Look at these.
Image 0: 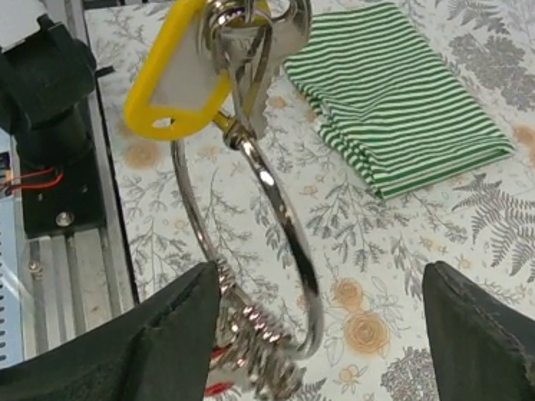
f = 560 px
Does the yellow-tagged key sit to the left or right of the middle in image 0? Left
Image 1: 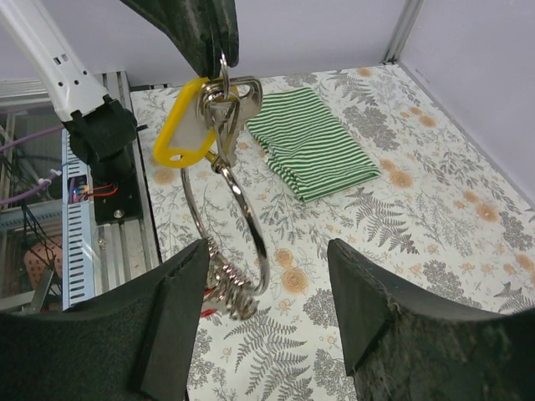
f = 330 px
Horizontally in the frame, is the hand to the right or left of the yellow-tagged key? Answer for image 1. Right
